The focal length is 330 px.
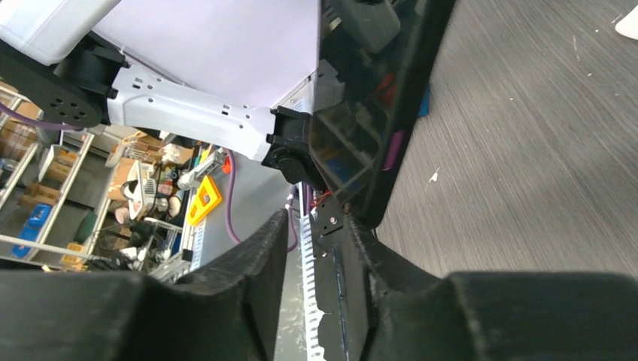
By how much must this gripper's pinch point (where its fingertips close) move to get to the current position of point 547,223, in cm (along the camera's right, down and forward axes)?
(22.0, 2.4, 16.0)

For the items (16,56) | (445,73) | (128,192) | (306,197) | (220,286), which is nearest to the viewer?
(220,286)

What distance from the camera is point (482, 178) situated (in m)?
0.372

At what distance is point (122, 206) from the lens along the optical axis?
2939 millimetres

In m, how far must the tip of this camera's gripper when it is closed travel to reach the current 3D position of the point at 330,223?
0.355

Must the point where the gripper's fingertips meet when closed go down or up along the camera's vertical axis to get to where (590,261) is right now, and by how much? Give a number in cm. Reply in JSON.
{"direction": "down", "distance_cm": 5.2}

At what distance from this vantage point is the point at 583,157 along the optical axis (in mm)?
310

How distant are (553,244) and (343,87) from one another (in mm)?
278

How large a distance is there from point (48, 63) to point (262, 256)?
371 millimetres

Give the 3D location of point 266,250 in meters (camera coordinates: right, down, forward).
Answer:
(-0.016, 0.020, 0.095)

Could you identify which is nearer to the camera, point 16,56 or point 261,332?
point 261,332

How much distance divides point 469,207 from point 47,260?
13.068ft

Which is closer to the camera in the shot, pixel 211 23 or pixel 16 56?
pixel 16 56

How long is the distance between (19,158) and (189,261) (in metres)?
3.685

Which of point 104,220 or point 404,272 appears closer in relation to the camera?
point 404,272

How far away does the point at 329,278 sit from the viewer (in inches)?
18.39

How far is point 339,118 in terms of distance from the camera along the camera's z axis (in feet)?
0.493

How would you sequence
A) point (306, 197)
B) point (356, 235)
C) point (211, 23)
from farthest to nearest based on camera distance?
point (211, 23), point (306, 197), point (356, 235)

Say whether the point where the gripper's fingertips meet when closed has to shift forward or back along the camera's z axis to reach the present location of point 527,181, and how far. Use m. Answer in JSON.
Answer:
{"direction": "forward", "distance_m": 0.188}

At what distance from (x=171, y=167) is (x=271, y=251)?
9.984ft

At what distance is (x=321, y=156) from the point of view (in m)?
0.181

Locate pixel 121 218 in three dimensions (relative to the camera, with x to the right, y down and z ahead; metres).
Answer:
(-1.731, 0.321, 2.803)

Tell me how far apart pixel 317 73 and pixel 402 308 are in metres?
0.142

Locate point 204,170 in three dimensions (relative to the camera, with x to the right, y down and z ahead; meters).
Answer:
(-0.319, -0.031, 0.888)

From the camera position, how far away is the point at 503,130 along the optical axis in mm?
377

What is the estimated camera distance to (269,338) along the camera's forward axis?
0.089 metres

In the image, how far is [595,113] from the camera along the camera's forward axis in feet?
1.042
